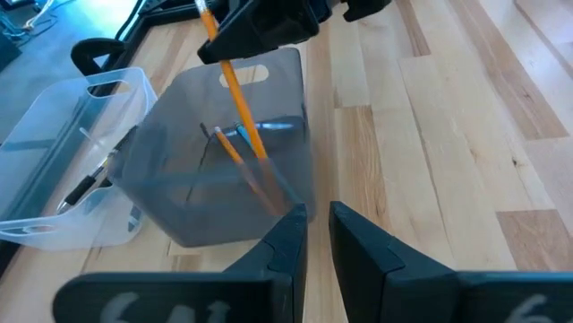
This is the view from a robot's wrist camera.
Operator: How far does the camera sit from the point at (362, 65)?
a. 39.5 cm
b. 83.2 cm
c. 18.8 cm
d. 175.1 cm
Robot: a.
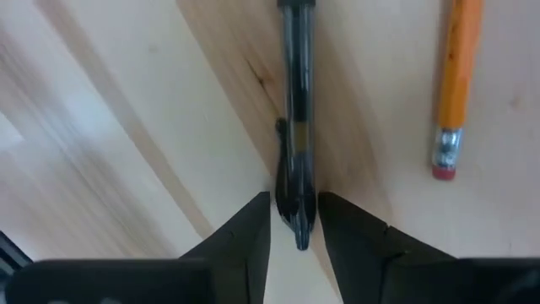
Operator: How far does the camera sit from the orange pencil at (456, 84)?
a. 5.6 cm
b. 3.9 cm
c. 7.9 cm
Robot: c.
